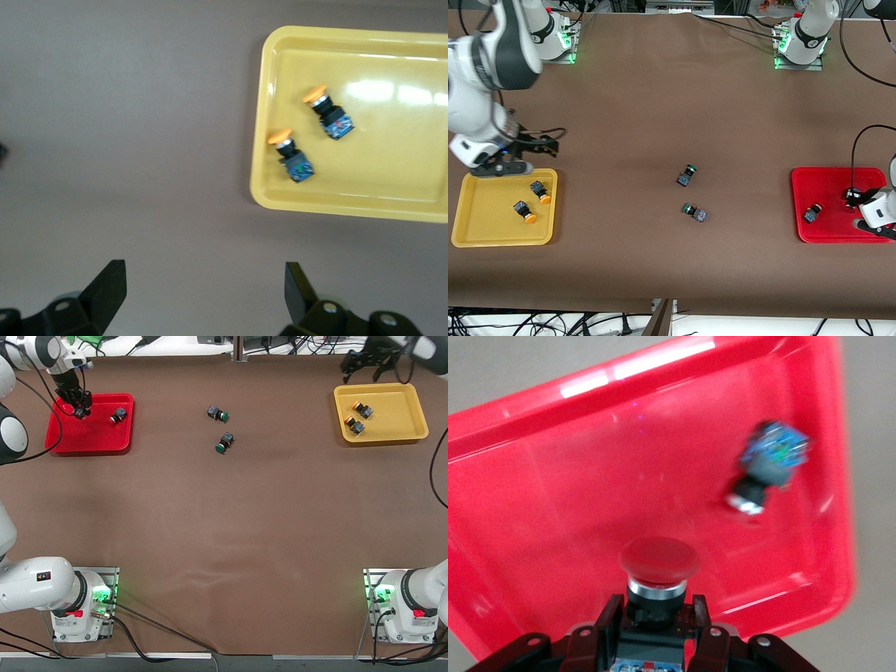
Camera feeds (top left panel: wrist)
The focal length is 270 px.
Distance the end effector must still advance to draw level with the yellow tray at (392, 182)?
267 mm
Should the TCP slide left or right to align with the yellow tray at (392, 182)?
right
